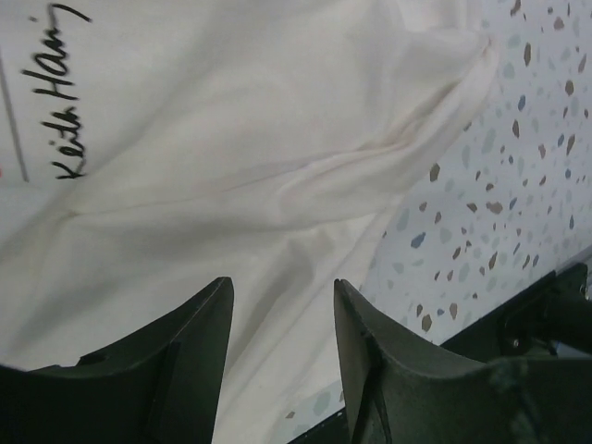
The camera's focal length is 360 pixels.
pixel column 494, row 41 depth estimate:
320 millimetres
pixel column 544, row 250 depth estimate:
448 millimetres
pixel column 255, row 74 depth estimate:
213 millimetres
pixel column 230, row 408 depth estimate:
250 millimetres
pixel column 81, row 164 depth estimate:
175 millimetres
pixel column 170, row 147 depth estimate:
196 millimetres
